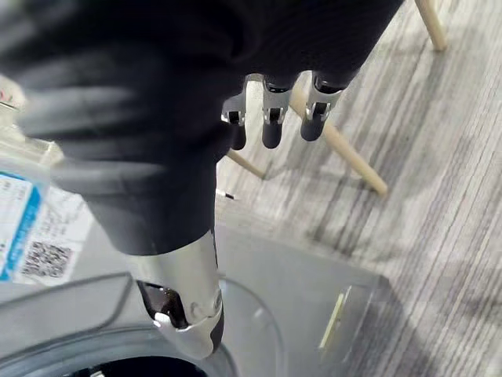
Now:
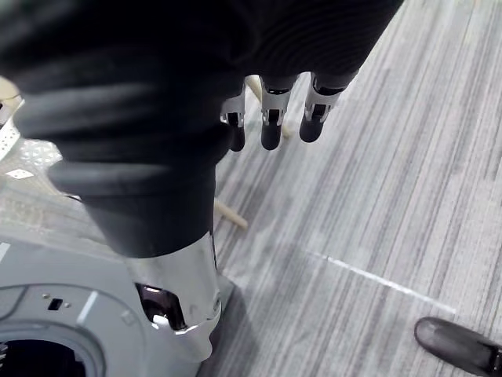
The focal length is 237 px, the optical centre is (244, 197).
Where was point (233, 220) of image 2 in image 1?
[362, 184]
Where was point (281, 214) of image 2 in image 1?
[450, 169]
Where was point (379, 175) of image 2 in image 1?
out of view
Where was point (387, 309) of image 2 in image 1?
out of view
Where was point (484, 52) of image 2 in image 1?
out of view
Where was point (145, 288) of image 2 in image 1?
on the gripper
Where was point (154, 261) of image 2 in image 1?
on the gripper
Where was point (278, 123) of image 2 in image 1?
on the gripper
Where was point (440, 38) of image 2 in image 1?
out of view
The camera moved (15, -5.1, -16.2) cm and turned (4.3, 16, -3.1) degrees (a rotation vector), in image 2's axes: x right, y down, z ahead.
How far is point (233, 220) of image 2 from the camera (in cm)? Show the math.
Match in image 1: (362, 184)
Lens distortion: small
With the camera's turn undone = (362, 184) rotated by (-4.3, -16, 3.1) degrees = (288, 206)
Disparity in x = 288 − 233 = 55 px
Pixels from centre = 288 − 244 = 44 px
Depth = (focal length × move right − pixels from centre × move ahead) / disparity = (237 × 15 − 44 × (-16.2)) / 55 = (3555 − (-712.8)) / 55 = 4267.8 / 55 = 77.6 cm
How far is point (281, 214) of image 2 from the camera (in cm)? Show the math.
Match in image 1: (450, 169)
Lens distortion: small
With the camera's turn undone = (450, 169) rotated by (-4.3, -16, 3.1) degrees = (354, 198)
Disparity in x = 354 − 281 = 73 px
Pixels from centre = 354 − 244 = 110 px
Depth = (focal length × move right − pixels from centre × move ahead) / disparity = (237 × 15 − 110 × (-16.2)) / 73 = (3555 − (-1782)) / 73 = 5337 / 73 = 73.1 cm
